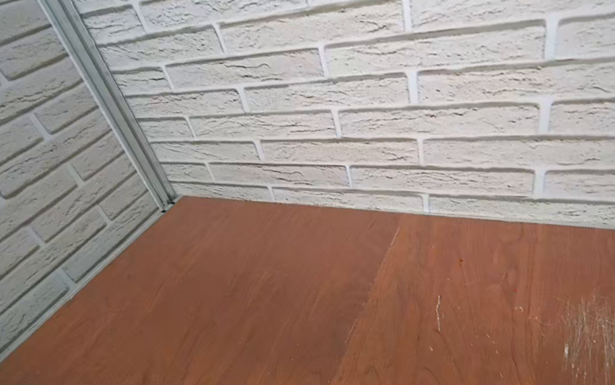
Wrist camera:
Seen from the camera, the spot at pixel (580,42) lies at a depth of 0.430 m.
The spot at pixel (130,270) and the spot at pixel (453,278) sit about 0.560 m from each other.
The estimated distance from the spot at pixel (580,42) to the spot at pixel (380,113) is 0.273 m.
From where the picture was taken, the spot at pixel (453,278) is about 0.495 m away.
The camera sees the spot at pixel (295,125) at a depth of 0.696 m.
